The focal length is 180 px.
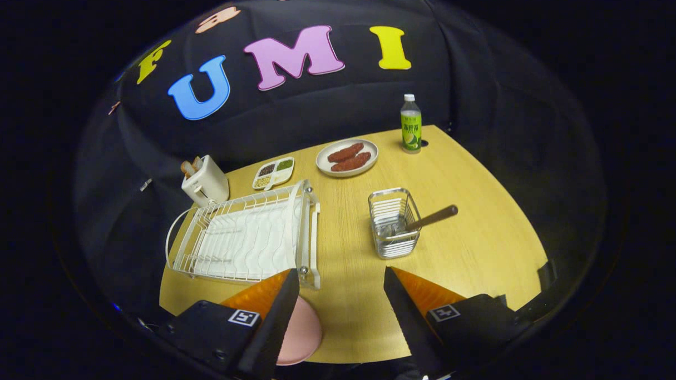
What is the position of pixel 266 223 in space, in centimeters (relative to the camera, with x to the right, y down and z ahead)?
(-18.2, 9.5, 43.3)

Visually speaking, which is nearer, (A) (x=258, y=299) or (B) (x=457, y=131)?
(A) (x=258, y=299)

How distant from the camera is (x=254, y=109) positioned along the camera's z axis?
0.629 m

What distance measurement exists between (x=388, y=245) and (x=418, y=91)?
0.811m

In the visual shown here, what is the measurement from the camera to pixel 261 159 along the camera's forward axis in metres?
0.795

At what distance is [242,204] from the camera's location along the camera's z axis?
52.8cm

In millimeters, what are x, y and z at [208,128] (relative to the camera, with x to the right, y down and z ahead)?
(-578, -329, 622)

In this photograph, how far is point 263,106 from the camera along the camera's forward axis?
0.632m

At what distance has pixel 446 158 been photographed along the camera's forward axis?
0.475 meters

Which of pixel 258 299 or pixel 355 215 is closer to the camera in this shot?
pixel 258 299

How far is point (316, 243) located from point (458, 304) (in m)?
0.332

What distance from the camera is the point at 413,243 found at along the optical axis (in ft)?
0.850

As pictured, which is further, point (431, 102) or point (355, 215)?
point (431, 102)

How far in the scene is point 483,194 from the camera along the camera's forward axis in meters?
0.339

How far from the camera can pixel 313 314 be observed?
9.31 inches

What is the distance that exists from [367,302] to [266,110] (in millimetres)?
793

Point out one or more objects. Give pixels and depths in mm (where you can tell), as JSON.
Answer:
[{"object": "spoon", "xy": [425, 220], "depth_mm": 195}, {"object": "white dish rack", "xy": [247, 239], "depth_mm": 407}, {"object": "wire basket", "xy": [391, 223]}, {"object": "pink plate", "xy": [300, 336]}]
